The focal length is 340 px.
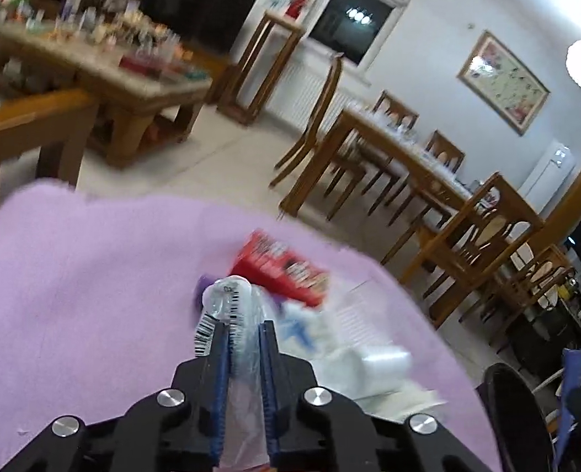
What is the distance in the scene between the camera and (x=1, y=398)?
0.402ft

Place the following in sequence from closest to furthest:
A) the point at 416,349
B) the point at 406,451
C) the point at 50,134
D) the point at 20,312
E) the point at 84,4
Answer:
1. the point at 406,451
2. the point at 20,312
3. the point at 416,349
4. the point at 50,134
5. the point at 84,4

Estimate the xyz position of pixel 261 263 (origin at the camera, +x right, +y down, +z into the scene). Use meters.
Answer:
(-0.026, 0.024, 0.306)

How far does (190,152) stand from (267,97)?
1.459 m

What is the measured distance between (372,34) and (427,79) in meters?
0.763

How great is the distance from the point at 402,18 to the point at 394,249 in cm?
252.1

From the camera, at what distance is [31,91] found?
5.196 feet

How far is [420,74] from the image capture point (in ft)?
10.520

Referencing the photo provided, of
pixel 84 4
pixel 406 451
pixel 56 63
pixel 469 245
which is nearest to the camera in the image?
pixel 406 451

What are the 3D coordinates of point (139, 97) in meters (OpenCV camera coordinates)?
(-0.697, -0.670, 1.411)

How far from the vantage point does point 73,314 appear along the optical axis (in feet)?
0.663

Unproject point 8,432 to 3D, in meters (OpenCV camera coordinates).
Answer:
(-0.147, 0.105, 0.111)

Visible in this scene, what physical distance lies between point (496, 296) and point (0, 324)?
3.686 meters

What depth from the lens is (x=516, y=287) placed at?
105.49 inches

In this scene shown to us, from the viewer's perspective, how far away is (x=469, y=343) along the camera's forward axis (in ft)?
7.945

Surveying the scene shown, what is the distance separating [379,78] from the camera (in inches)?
130.47

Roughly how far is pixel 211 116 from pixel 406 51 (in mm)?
2187

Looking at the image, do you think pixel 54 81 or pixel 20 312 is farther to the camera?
pixel 54 81

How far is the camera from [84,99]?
0.778 meters

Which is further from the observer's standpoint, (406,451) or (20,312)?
(20,312)

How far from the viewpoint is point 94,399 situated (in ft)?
0.540

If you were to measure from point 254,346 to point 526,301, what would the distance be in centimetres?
326.8
